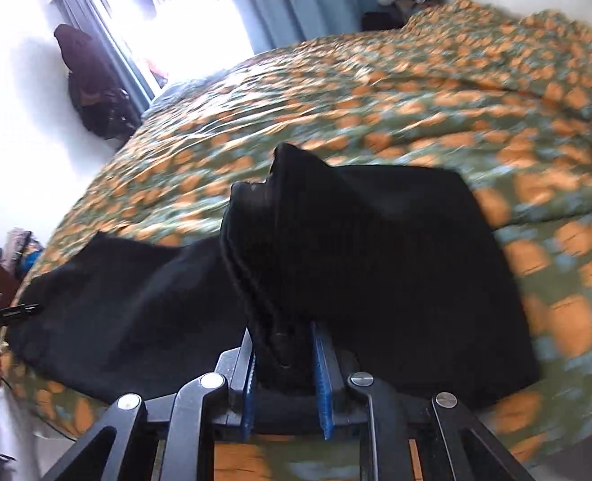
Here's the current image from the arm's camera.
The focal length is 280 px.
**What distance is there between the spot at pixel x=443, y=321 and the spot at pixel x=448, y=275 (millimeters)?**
The estimated distance from the spot at pixel x=448, y=275 to the spot at pixel x=443, y=321 is 37 millimeters.

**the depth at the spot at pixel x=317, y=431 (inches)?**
Looking through the camera, the spot at pixel x=317, y=431 is about 5.3 inches away.

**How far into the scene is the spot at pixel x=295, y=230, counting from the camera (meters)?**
The spot at pixel x=295, y=230 lies at roughly 0.108 meters from the camera.

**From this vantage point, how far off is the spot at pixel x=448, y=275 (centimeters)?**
The spot at pixel x=448, y=275 has a depth from the camera of 17.6 centimeters.

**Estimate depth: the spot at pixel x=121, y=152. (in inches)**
In camera coordinates, the spot at pixel x=121, y=152 has a depth of 35.2 inches.

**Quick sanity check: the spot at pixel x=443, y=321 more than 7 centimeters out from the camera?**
yes

